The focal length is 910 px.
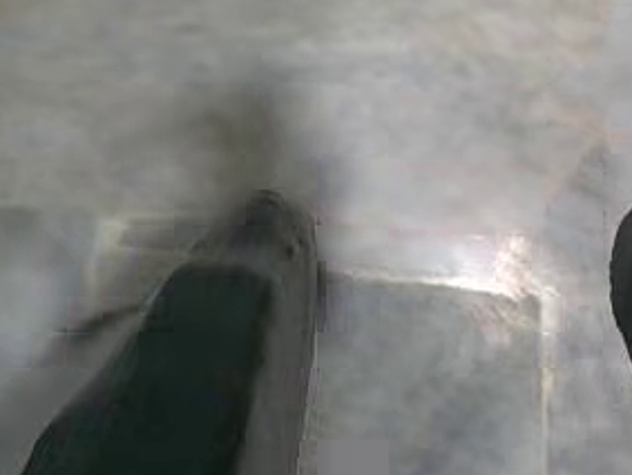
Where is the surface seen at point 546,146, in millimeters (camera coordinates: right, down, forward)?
(166, -66, 645)

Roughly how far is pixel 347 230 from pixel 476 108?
0.425ft

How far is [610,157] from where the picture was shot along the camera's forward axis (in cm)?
64.1

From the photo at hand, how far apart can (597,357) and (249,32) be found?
1.130 ft

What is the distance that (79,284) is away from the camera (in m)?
0.675

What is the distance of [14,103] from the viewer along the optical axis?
68.0cm

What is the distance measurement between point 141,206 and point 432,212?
21.0cm

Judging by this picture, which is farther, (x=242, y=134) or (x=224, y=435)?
(x=242, y=134)

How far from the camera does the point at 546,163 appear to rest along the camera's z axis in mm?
645

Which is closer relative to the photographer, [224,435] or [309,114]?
[224,435]

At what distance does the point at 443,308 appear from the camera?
2.136ft

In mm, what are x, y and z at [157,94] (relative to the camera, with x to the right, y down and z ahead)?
(-115, -104, 671)

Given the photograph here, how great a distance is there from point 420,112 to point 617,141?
0.144m

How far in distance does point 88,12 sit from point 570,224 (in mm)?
385

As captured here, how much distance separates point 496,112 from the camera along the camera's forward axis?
649mm

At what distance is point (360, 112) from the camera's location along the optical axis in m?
0.658

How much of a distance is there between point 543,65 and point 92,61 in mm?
330

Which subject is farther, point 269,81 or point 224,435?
point 269,81

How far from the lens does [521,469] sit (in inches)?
25.31

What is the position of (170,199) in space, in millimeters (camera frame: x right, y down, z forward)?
(-104, -28, 669)

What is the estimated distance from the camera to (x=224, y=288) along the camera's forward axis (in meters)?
0.076
